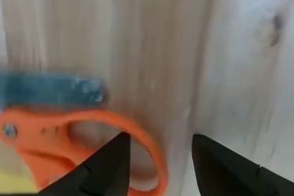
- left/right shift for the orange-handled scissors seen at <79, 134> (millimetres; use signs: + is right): -37
